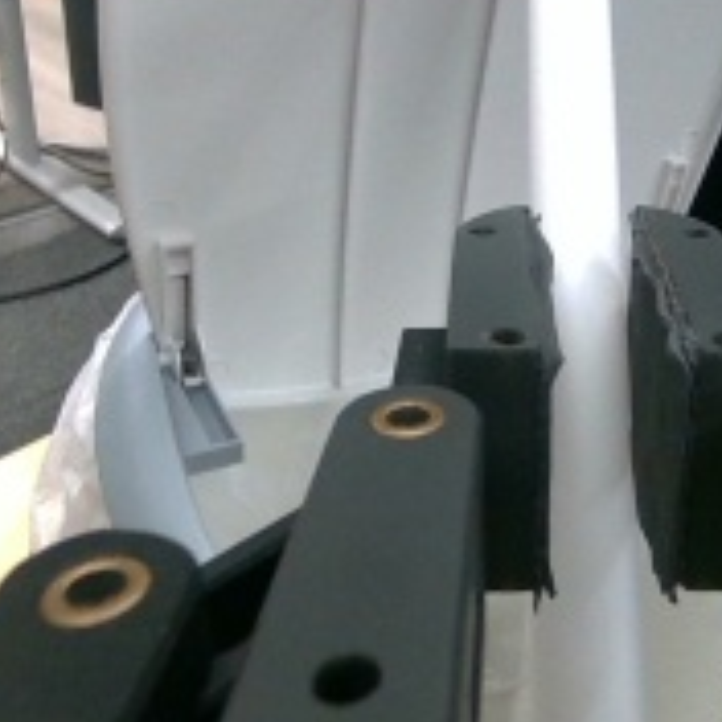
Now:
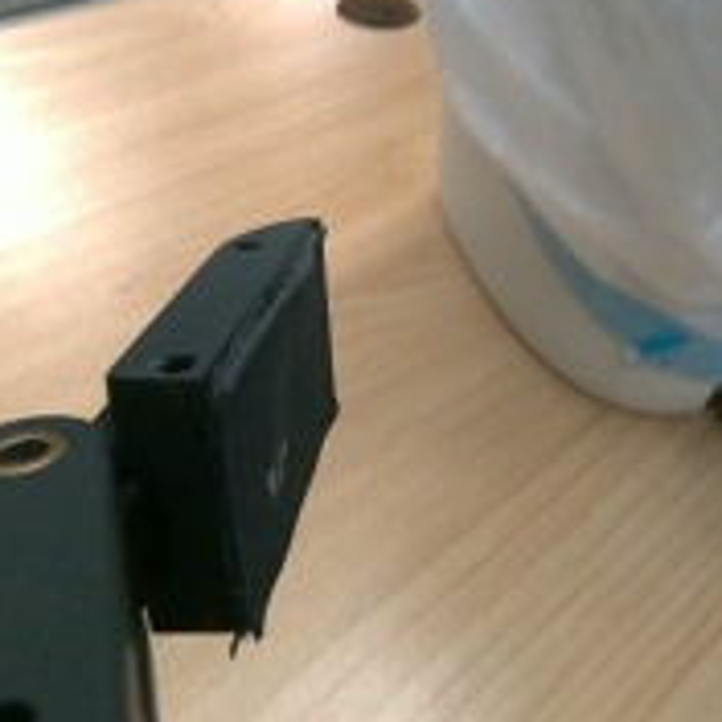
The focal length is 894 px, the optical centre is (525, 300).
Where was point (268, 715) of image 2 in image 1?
out of view
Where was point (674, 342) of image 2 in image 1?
out of view
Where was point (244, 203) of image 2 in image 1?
out of view
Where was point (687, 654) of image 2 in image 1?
out of view
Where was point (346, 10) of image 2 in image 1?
hidden
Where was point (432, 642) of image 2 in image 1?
out of view
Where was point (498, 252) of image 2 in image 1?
out of view
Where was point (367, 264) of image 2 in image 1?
out of view
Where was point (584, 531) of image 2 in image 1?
out of view
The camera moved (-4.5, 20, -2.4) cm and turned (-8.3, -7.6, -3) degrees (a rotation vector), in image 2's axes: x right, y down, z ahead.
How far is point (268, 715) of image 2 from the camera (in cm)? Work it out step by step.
In image 1: out of view, so can't triangulate
Depth ≈ 22.7 cm
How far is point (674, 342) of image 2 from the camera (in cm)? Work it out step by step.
In image 1: out of view, so can't triangulate
Depth ≈ 27.6 cm
